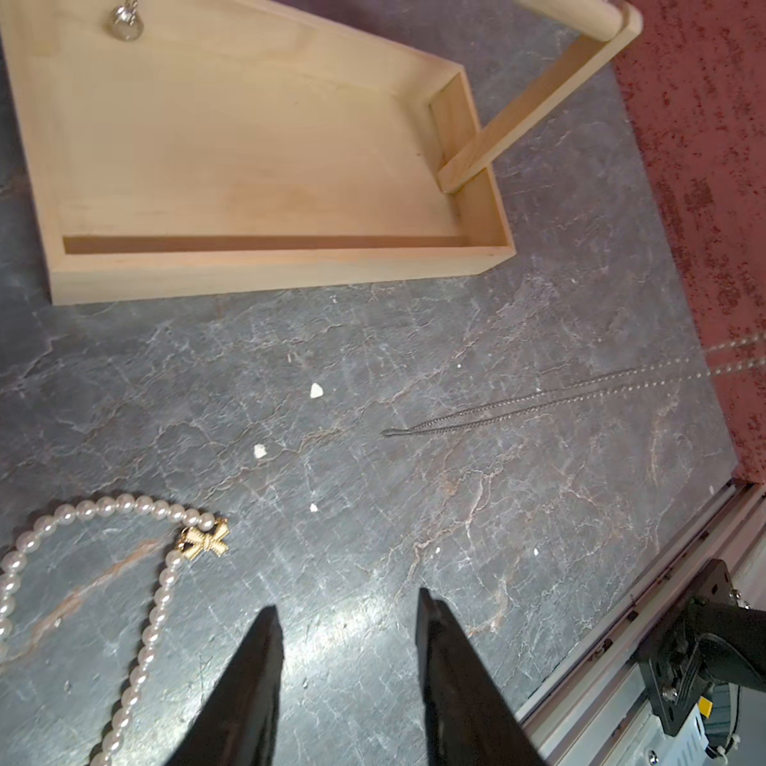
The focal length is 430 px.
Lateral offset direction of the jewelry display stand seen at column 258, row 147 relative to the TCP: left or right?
left
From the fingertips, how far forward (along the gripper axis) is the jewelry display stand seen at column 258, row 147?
roughly 23.7 centimetres
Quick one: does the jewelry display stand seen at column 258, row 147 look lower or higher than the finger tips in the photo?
higher
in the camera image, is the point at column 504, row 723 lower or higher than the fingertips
lower
